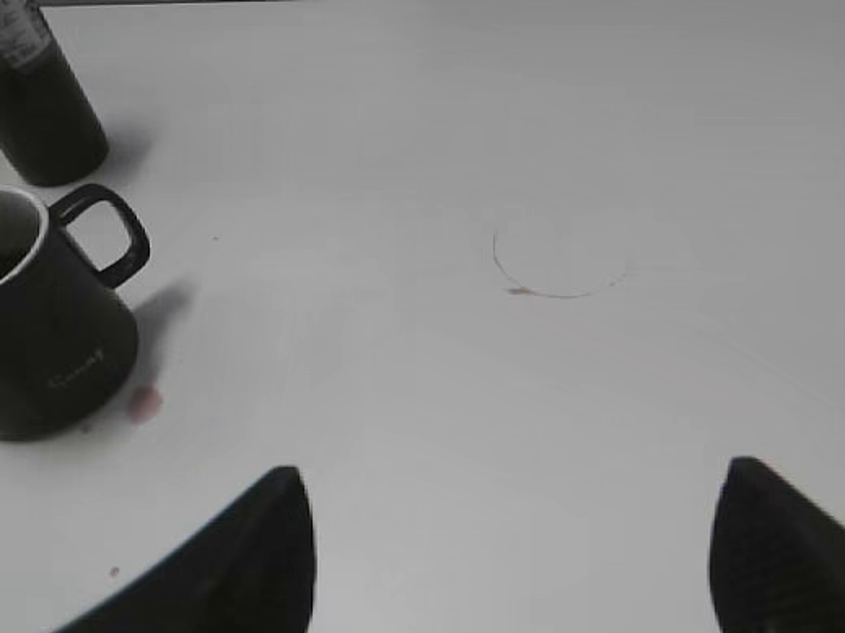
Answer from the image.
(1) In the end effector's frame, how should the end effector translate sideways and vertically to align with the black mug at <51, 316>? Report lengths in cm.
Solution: 19.5 centimeters left; 5.2 centimeters down.
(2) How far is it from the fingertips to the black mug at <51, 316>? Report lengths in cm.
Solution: 30.5 centimeters.
